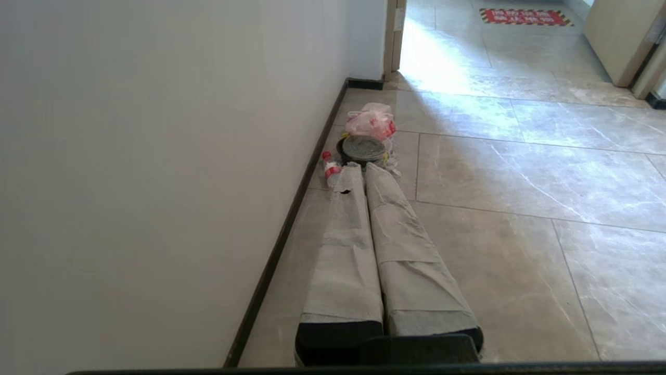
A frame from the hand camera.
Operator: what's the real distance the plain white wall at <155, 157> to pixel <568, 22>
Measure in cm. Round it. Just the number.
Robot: 300
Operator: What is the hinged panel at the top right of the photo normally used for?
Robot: Closing off a doorway
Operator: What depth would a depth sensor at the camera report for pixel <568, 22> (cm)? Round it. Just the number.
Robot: 242
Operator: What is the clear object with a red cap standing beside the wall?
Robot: It is a plastic drink bottle.
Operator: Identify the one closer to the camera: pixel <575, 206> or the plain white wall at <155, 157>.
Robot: plain white wall at <155, 157>
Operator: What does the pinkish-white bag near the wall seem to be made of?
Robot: It seems to be made of thin plastic.
